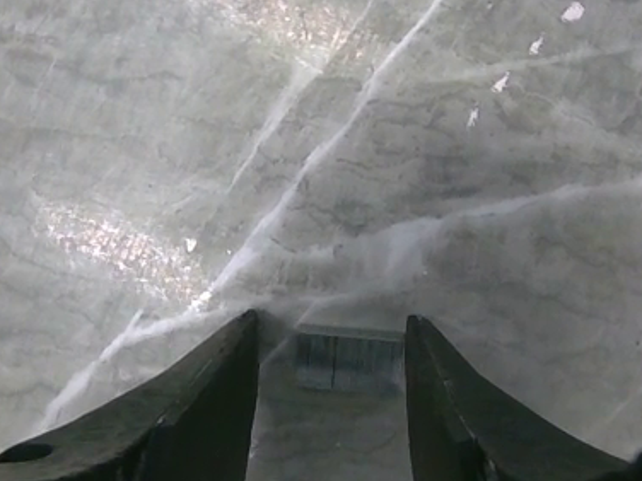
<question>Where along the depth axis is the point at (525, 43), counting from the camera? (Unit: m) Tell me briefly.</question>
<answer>Somewhere near 0.139 metres.</answer>
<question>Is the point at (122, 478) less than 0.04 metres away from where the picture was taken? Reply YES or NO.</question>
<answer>NO</answer>
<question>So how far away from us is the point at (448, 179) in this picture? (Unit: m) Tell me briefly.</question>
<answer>About 0.145 metres.</answer>
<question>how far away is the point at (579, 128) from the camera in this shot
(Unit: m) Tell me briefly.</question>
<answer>Roughly 0.141 metres.</answer>
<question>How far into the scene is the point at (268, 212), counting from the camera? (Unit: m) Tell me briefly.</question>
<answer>Roughly 0.148 metres from the viewpoint.</answer>
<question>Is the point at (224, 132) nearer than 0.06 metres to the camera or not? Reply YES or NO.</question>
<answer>NO</answer>
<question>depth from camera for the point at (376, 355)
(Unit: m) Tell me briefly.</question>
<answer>0.152 metres from the camera.</answer>
